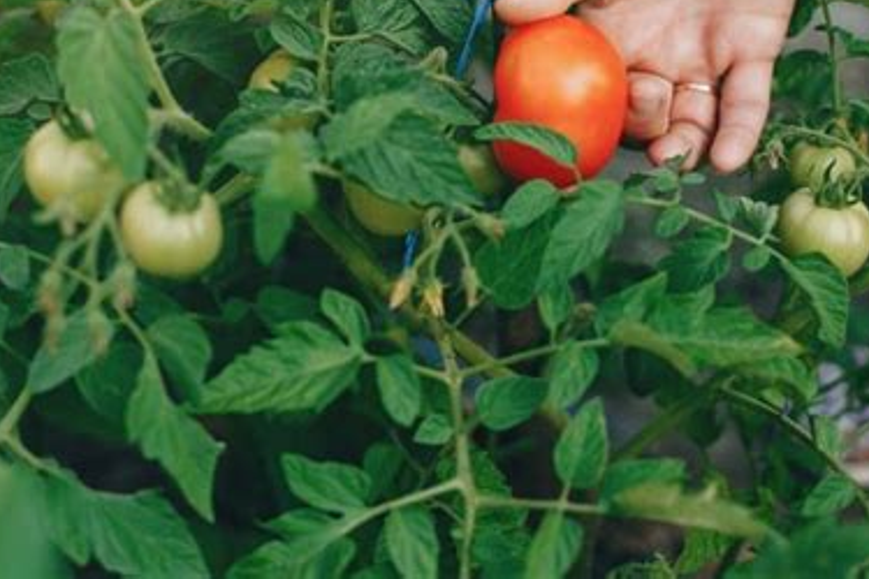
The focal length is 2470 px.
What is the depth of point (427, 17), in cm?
132.3
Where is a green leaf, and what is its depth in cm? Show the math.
Location: (107, 82)
Endpoints: (82, 8), (135, 179)
Size in pixels = sqrt((135 - 82)^2 + (179 - 8)^2) = 179 px
True size ≈ 7.8 cm
Distance = focal length * true size / size in pixels = 2470 * 7.8 / 179 = 107.6 cm
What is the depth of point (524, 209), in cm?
119.4
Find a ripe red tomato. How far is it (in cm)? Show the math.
Location: (561, 96)
Endpoints: (559, 17), (561, 186)
Size in pixels = sqrt((561 - 559)^2 + (186 - 17)^2) = 169 px
True size ≈ 8.9 cm
Distance = focal length * true size / size in pixels = 2470 * 8.9 / 169 = 130.1 cm
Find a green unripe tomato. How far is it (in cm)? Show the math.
Location: (170, 232)
Endpoints: (121, 214), (221, 248)
Size in pixels = sqrt((221 - 121)^2 + (248 - 214)^2) = 106 px
True size ≈ 4.7 cm
Distance = focal length * true size / size in pixels = 2470 * 4.7 / 106 = 109.5 cm
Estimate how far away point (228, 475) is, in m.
1.580
